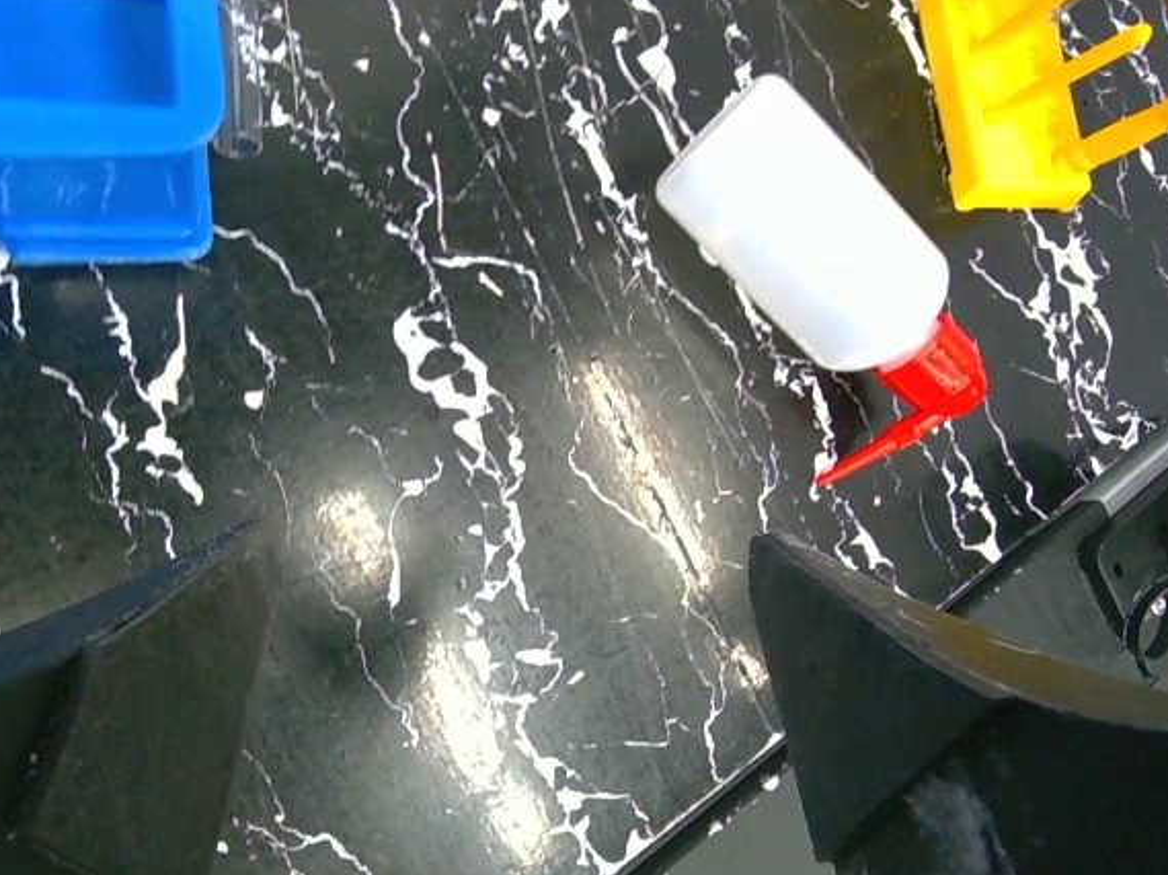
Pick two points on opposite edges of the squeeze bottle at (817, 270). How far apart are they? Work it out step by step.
Physical span: about 6.2 cm
Opposite edges: (755, 306), (909, 219)
Span in pixels = sqrt((909 - 755)^2 + (306 - 219)^2) = 177 px
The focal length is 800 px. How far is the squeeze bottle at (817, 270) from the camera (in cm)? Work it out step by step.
Depth = focal length * physical span / span in pixels = 800 * 6.2 / 177 = 28.0 cm
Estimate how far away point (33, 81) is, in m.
0.240
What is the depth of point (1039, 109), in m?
0.381
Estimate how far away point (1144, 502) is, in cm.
38.1
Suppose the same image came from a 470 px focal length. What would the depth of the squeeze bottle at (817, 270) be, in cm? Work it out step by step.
Depth = focal length * physical span / span in pixels = 470 * 6.2 / 177 = 16.5 cm
